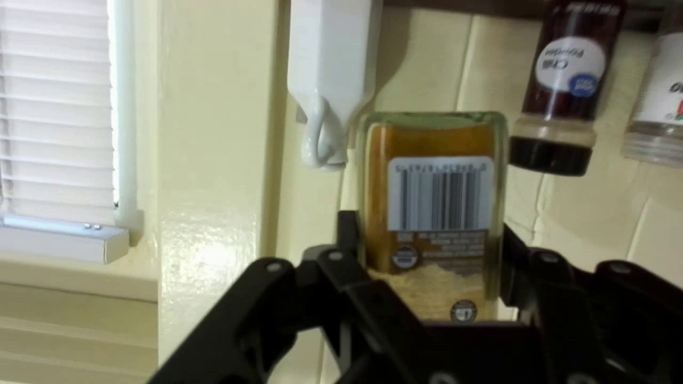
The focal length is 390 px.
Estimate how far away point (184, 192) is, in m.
0.32
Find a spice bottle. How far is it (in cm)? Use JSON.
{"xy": [433, 163], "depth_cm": 12.5}
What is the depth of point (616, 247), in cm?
33.2
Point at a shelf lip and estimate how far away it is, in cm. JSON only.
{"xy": [648, 16], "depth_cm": 28.0}
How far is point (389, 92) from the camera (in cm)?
30.6
